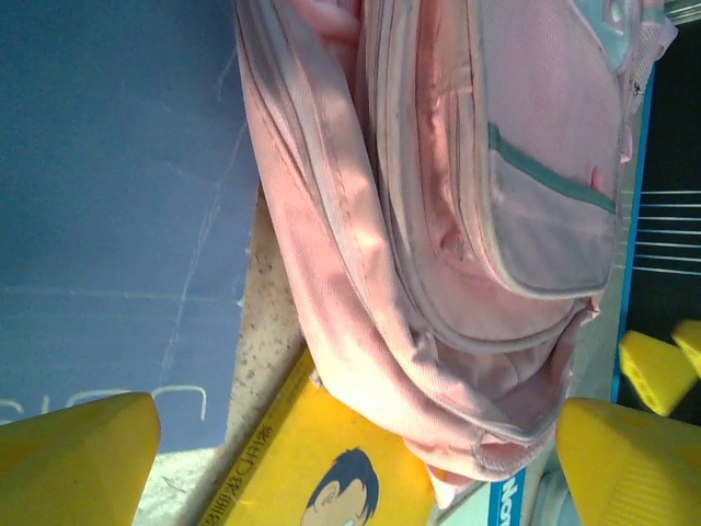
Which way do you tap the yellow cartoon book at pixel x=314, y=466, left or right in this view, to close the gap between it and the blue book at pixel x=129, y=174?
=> left
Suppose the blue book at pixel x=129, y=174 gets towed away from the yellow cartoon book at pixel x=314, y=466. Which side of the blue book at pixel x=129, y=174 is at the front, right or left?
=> left
